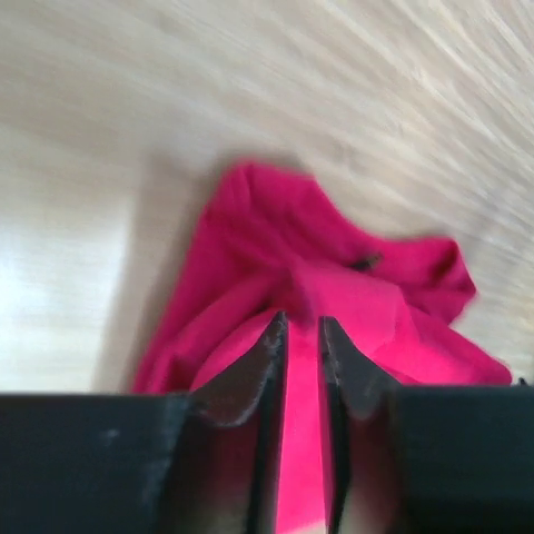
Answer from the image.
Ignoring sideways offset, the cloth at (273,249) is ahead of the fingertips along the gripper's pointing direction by 0.061 meters.
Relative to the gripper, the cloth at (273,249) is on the left.
